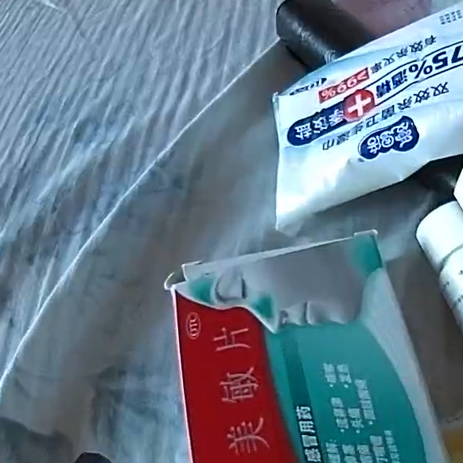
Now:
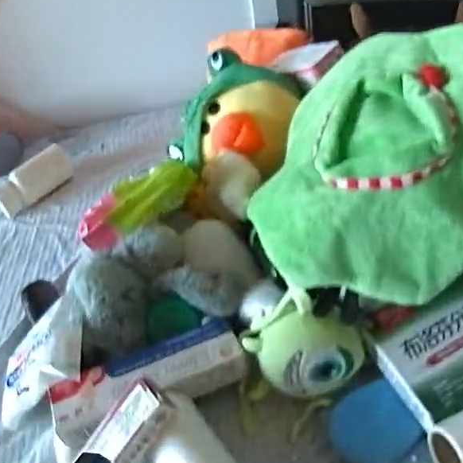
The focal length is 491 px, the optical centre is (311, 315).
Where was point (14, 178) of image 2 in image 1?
out of view
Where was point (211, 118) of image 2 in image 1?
out of view
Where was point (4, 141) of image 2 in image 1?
out of view
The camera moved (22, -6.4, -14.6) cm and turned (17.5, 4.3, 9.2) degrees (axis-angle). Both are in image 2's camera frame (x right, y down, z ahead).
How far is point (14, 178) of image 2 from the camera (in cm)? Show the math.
Match in image 1: out of view, so can't triangulate
Depth by eye ~ 52.4 cm
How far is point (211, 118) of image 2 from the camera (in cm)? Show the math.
Match in image 1: out of view, so can't triangulate
Depth by eye ~ 41.6 cm
